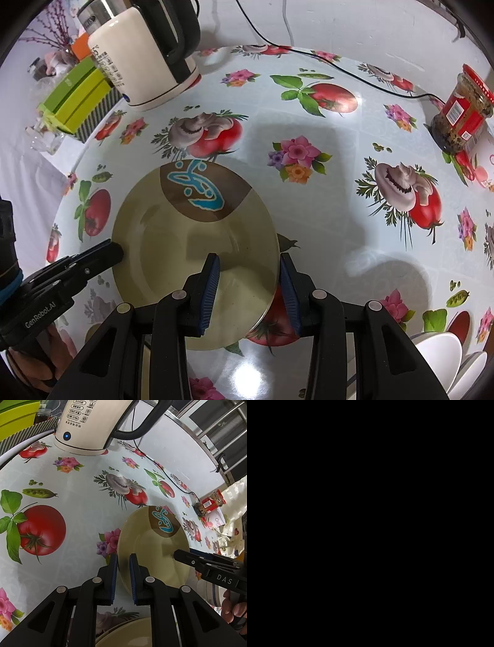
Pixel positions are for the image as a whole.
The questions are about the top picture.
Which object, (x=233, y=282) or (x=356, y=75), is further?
(x=356, y=75)

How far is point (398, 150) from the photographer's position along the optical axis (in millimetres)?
158

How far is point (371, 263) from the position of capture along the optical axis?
12.9cm

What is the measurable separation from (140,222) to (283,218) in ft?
0.404

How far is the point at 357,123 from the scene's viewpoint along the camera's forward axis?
17.7 cm

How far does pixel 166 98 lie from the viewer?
24.2 centimetres

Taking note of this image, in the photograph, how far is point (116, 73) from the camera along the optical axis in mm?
174

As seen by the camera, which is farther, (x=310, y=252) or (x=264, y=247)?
(x=310, y=252)

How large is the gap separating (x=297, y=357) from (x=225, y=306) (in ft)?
0.251

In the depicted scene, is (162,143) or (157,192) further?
(162,143)

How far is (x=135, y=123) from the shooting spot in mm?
244

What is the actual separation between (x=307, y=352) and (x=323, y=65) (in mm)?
377

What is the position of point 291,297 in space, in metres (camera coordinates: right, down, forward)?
(0.021, 0.042, 0.082)

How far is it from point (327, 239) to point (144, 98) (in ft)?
1.026

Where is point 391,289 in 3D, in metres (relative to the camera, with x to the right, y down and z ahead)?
(0.125, 0.069, 0.117)

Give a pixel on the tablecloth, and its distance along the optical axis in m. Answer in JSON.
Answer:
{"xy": [339, 172], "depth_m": 0.161}

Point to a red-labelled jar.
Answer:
(460, 113)

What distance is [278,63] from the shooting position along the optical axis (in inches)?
9.50

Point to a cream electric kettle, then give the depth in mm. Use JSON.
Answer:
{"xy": [145, 61], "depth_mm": 174}

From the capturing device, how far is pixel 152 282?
139mm
